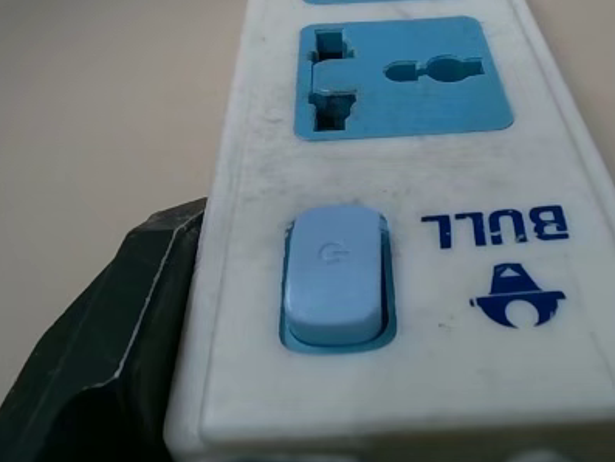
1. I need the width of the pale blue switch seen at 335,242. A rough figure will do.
10 mm
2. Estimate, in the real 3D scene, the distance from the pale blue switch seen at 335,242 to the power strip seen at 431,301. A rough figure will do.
12 mm
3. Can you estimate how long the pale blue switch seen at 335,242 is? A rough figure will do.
16 mm
